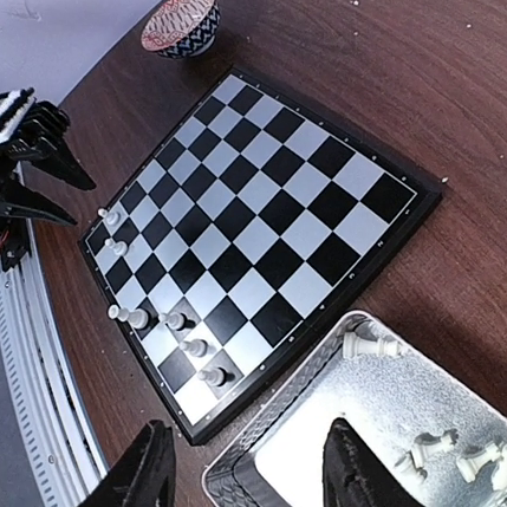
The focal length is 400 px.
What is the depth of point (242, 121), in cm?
39.4
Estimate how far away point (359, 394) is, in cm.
26.1
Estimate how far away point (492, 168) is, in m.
0.271
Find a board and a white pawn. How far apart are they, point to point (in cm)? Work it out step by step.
Board: pixel (264, 214), depth ≈ 34.1 cm
White pawn: pixel (472, 463), depth ≈ 19.4 cm
Difference across the image ≈ 20.5 cm
Depth difference = 34.1 − 19.4 = 14.7 cm
Total distance = √(difference across the image² + depth difference²) = √(20.5² + 14.7²) = 25.2 cm
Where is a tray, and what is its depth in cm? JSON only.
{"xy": [395, 398], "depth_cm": 24.7}
